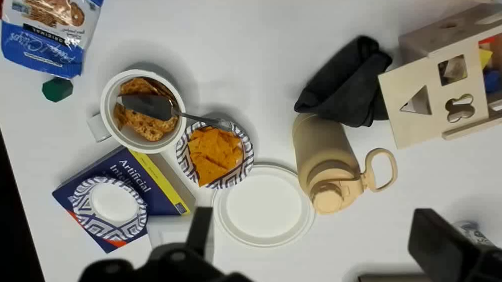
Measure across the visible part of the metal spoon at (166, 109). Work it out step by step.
Physical size ≈ 21.2 cm
Edge pixels: (119, 95), (231, 129)
Size in the image = √((231 − 119)² + (129 − 95)²) = 117 px
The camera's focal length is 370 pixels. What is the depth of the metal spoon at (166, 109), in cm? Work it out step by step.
Depth = focal length × physical size ÷ size in the image = 370 × 21.2 ÷ 117 = 67.0 cm
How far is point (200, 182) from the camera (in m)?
0.736
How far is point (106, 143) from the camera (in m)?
0.754
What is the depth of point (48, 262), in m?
0.931
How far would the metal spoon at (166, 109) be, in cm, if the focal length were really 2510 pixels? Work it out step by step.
Depth = focal length × physical size ÷ size in the image = 2510 × 21.2 ÷ 117 = 454.8 cm
